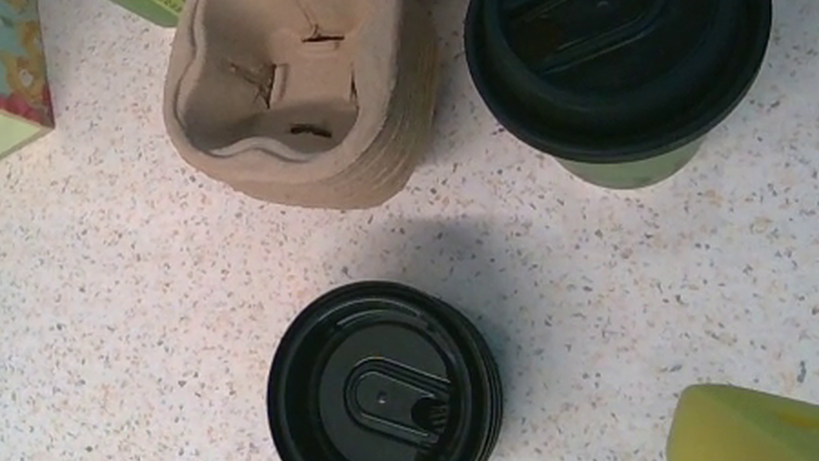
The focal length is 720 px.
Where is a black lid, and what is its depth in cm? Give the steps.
Position in the image: (619, 26)
Opposite edges: (466, 28), (768, 28)
Span in pixels = 768 - 466 = 302 px
Actual span ≈ 8.6 cm
Depth = focal length · actual span / span in pixels = 720 · 8.6 / 302 = 20.5 cm
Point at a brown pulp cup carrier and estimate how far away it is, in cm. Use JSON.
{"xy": [299, 86], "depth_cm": 33.0}
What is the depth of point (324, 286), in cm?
36.0
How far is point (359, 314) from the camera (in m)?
0.300
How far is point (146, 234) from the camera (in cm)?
41.9
